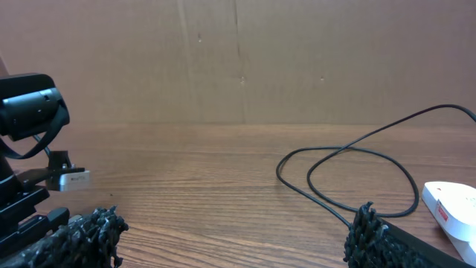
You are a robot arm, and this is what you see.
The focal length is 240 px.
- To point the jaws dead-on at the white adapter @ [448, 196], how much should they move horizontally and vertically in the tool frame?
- Right by 260 mm, down by 122 mm.
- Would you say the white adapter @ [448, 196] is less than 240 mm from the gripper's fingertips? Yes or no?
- No.
